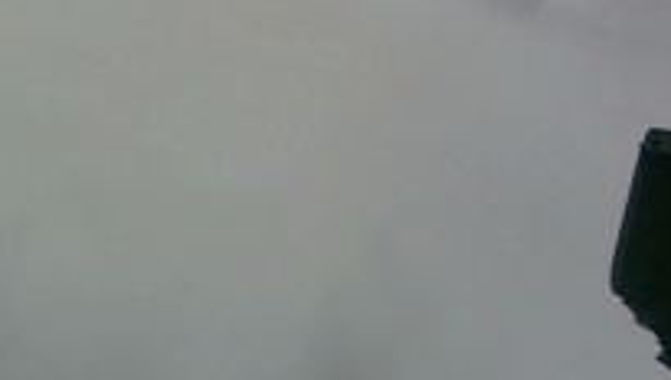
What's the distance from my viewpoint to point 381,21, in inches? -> 11.6 inches.
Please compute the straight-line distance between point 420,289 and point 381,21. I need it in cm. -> 13.1 centimeters.
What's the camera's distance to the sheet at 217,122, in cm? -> 22.9 centimeters.
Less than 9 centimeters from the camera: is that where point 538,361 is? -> No.
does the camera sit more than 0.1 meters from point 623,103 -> Yes.
